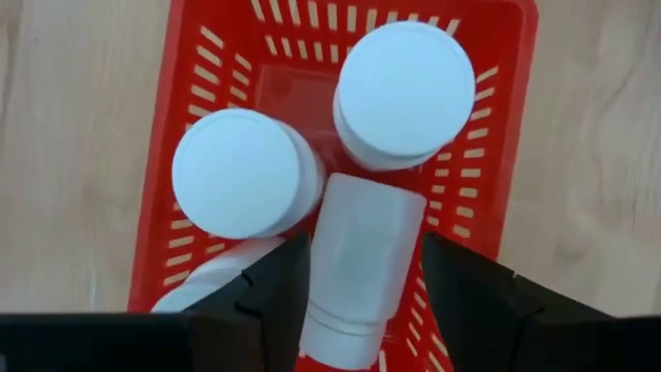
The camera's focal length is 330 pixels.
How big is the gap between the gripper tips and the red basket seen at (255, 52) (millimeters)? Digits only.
97
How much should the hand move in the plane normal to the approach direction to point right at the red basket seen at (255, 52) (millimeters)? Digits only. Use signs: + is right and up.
(-44, 60)
